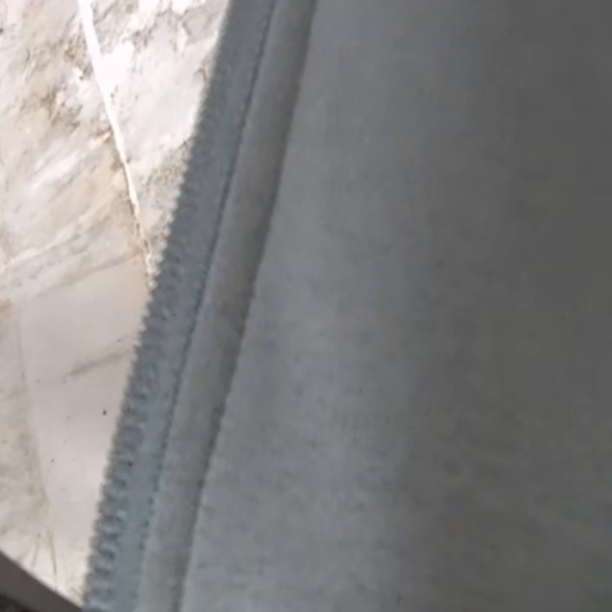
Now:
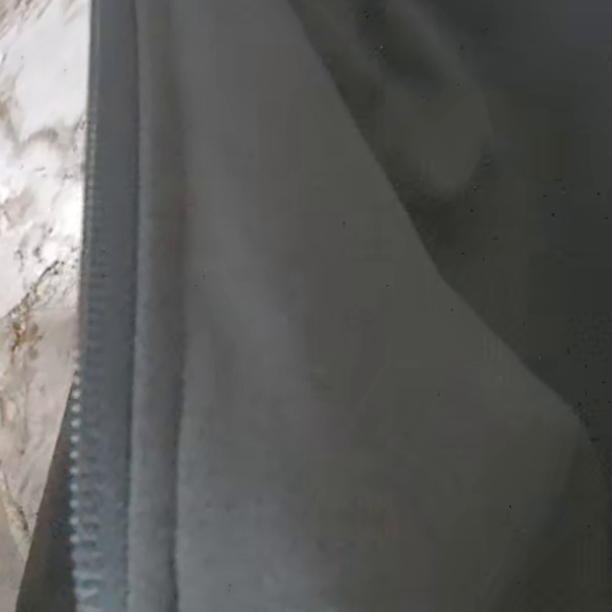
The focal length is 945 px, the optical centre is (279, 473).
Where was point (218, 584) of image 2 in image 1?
moved
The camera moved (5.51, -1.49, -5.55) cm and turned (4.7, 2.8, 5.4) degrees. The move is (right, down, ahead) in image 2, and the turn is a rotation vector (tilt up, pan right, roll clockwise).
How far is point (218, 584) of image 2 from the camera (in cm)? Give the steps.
Match in image 1: it moved, so can't triangulate
Estimated depth ≈ 9.2 cm
